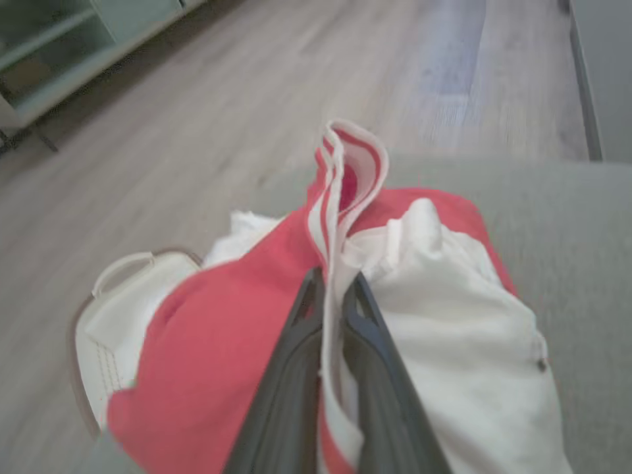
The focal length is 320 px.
<question>Estimate depth: the spot at pixel (101, 108).</question>
<answer>151.9 centimetres</answer>
<question>For the spot at pixel (71, 429) and the spot at pixel (591, 389), how much farther from the camera is the first?</question>
<answer>46.9 centimetres</answer>
<question>How far away does the spot at pixel (92, 59) sit from the point where this was shot?</question>
<answer>142.4 centimetres</answer>
<question>Work out which of the spot at pixel (421, 140) and the spot at pixel (256, 24) is closer to the camera.</question>
<answer>the spot at pixel (421, 140)</answer>
<question>So how far is the spot at pixel (256, 24) from the spot at pixel (101, 108)?</question>
<answer>91.1 centimetres</answer>
<question>How far does the spot at pixel (550, 90) lie from the point of view of this shot?</question>
<answer>90.6 centimetres</answer>
<question>what is distance between the spot at pixel (71, 429) and the spot at pixel (92, 59)</question>
<answer>147.9 centimetres</answer>
